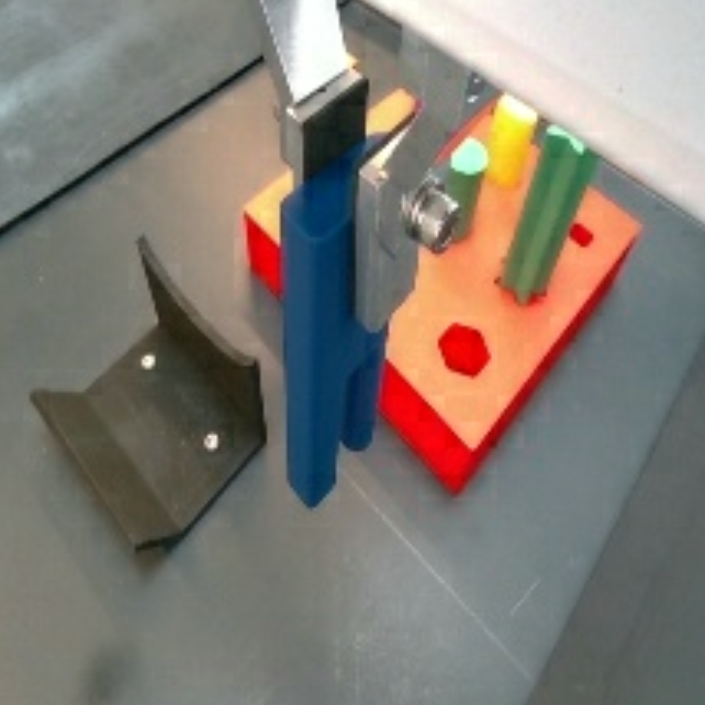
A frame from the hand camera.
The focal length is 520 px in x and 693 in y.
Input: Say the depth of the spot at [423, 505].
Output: 35.6 centimeters
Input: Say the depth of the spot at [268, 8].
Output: 11.8 centimeters
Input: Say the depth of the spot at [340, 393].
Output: 16.9 centimeters
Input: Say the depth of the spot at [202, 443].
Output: 35.9 centimeters
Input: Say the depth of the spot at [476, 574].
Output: 33.6 centimeters
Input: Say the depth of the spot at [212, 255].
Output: 45.2 centimeters
